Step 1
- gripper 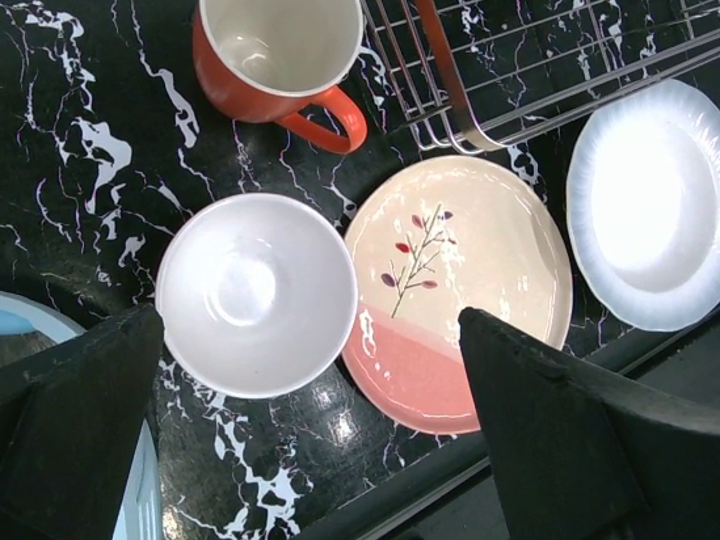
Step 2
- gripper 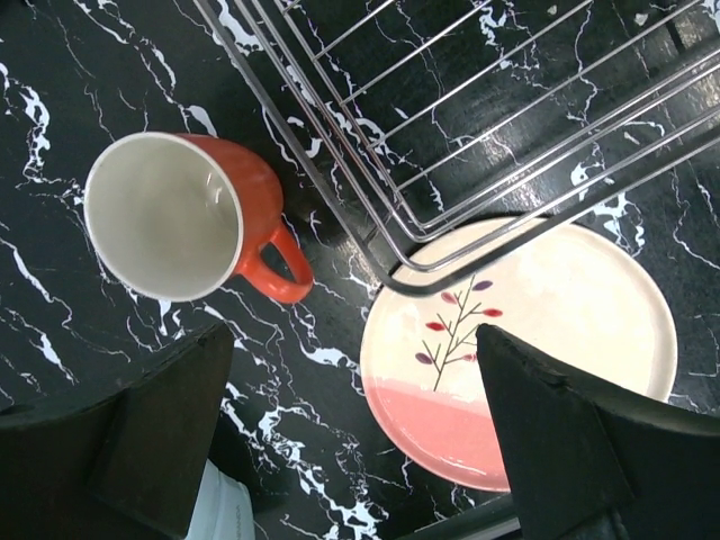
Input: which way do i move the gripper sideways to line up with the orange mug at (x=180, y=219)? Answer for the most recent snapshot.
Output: Left.
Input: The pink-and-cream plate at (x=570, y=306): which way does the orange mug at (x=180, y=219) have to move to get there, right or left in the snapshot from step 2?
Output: Right.
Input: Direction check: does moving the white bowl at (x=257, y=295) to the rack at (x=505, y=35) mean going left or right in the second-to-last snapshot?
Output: Right.
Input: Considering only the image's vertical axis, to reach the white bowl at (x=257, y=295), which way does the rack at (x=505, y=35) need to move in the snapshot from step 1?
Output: Down.
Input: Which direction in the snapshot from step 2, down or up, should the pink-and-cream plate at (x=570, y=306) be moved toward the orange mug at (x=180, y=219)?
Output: Up.
